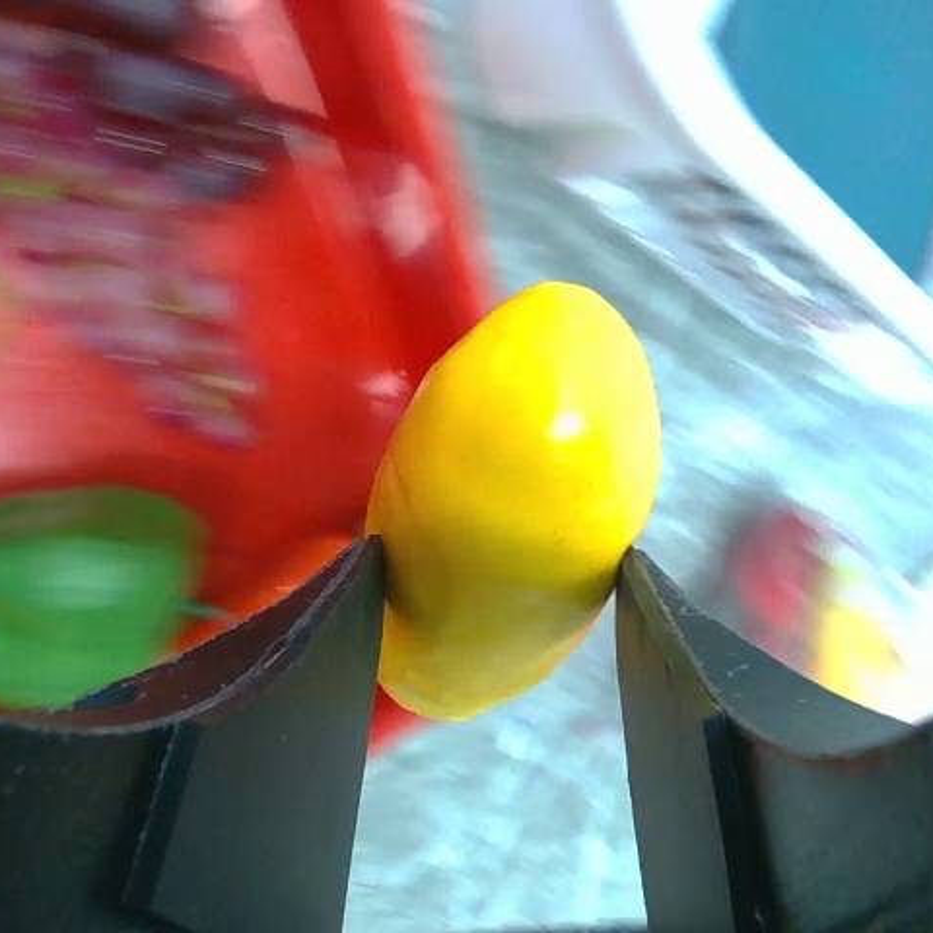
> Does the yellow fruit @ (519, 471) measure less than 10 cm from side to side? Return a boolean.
True
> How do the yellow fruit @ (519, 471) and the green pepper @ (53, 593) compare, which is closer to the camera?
The yellow fruit
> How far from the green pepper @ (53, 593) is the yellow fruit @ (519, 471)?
18 cm
